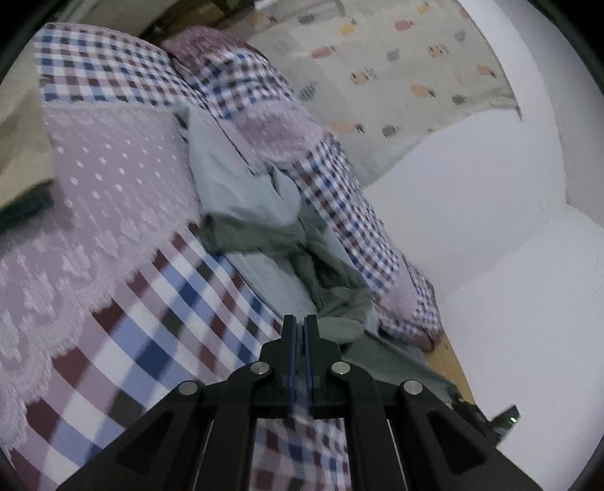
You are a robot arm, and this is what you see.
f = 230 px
### Can you tell how far the rolled checked quilt located at (x=324, y=189) is from the camera? Reply in plain English.
It's roughly 71.1 centimeters from the lens.

### Can you tell how far the bed located at (x=125, y=302) is from the camera? Reply in plain English.
It's roughly 14.1 centimeters from the lens.

### Can you tell how far pixel (x=441, y=156) is from the camera? Reply in plain English.
It's roughly 104.2 centimeters from the lens.

### Can you tell how far pixel (x=194, y=267) is from the camera? Reply in plain English.
It's roughly 25.1 centimeters from the lens.

### Can you tell how far pixel (x=386, y=266) is from the camera? Reply in plain English.
It's roughly 90.4 centimeters from the lens.

